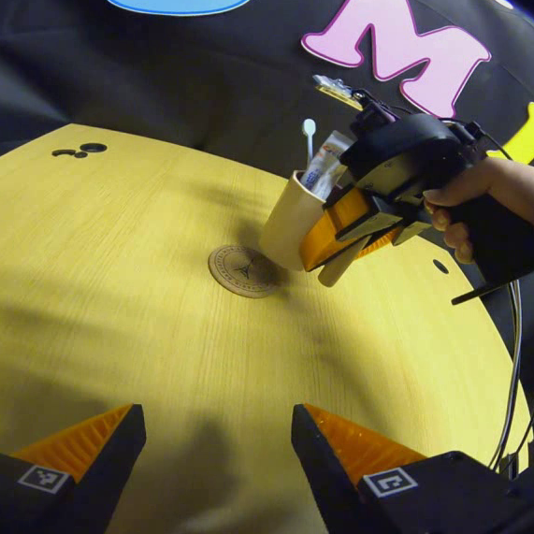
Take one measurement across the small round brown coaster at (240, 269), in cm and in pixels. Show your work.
True size ≈ 10.0 cm
Opposite edges: (209, 260), (283, 285)
Apparent size = √((283 − 209)² + (285 − 260)²) = 78 px
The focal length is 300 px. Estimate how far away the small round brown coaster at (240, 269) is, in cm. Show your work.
Depth = focal length × true size / apparent size = 300 × 10.0 / 78 = 38.5 cm
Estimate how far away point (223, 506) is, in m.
0.160
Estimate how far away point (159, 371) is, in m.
0.236
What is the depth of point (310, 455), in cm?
10.8
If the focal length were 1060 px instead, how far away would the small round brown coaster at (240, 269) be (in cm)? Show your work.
Depth = focal length × true size / apparent size = 1060 × 10.0 / 78 = 135.9 cm
